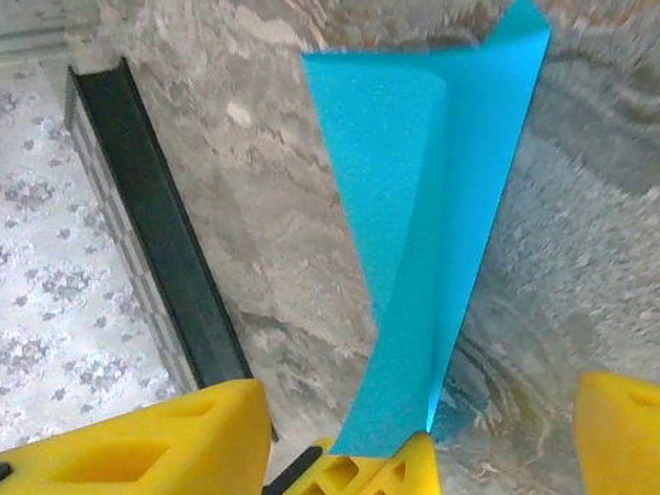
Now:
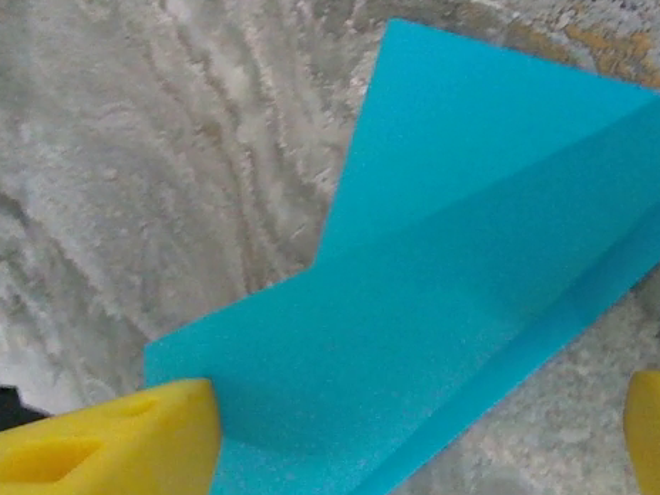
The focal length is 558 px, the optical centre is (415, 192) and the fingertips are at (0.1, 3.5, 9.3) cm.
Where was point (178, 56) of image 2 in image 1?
[302, 166]
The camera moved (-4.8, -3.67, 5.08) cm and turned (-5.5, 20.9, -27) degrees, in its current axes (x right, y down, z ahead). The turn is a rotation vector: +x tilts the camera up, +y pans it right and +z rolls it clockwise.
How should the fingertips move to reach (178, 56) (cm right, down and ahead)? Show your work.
Match in image 1: (302, 166)
Lens distortion: small
Corrected for the turn = (302, 166) rotated by (5.5, -20.9, 27) degrees = (111, -4)
Shift in x = 111 - 178 = -67 px
Pixels from centre = 111 - 415 = -304 px
Depth = (focal length × move right - pixels from centre × move ahead) / shift = (558 × (-4.8) - (-304) × 5.08) / (-67) = (-2678.4 - (-1544.32)) / (-67) = -1134.08 / (-67) = 16.9 cm
Right of the camera = (x - centre x) × depth / focal length = (178 - 415) × 16.9 / 558 = -7.2 cm
Down from the camera = (y - centre y) × depth / focal length = (56 - 192) × 16.9 / 558 = -4.1 cm
Offset = (right, down, depth) - fingertips = (-7.2, -4.1, 16.9) - (0.1, 3.5, 9.3) = (-7.3, -7.6, 7.6) cm
If I closed now, would that point be between the fingertips? no
